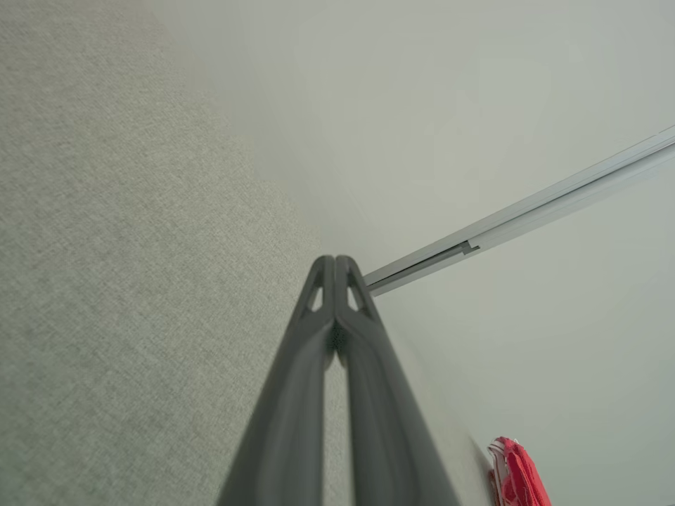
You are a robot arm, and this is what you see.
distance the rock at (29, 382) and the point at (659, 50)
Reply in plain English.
I can't spot any rock.
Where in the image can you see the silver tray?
No silver tray in view, so I can't say.
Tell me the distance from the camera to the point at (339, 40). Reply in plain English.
Close to 59.2 centimetres.
